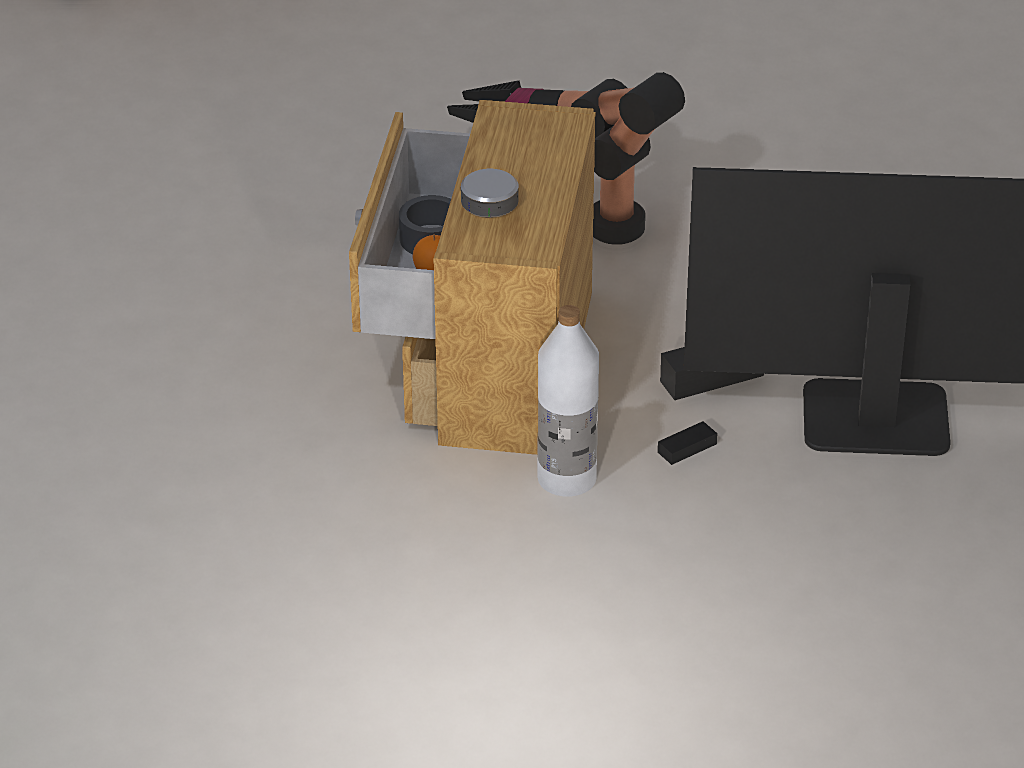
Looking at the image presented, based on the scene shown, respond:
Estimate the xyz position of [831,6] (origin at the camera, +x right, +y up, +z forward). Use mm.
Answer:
(598, 707, 5250)

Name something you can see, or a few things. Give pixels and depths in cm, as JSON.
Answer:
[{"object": "bottle", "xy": [568, 408], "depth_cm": 405.1}, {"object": "monitor", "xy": [858, 294], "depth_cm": 414.7}]

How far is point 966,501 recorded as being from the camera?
414.5 centimetres

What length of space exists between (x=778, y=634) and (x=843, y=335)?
0.518m

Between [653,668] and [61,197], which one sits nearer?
[653,668]

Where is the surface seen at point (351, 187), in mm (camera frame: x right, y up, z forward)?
(-274, 336, 4787)

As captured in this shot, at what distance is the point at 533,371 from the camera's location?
13.559 feet

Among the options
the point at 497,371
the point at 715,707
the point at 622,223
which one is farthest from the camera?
the point at 622,223

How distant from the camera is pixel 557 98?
465.8 cm

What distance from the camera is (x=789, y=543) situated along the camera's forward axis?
160.38 inches

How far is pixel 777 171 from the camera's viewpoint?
4024mm

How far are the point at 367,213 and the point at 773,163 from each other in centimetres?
96.8

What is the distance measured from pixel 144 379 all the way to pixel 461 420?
52.8 centimetres

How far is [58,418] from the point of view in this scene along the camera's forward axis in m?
4.302

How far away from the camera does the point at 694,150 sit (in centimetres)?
487.4

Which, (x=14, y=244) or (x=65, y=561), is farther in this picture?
(x=14, y=244)

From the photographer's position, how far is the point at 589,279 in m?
4.488

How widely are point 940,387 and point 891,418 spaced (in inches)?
5.16
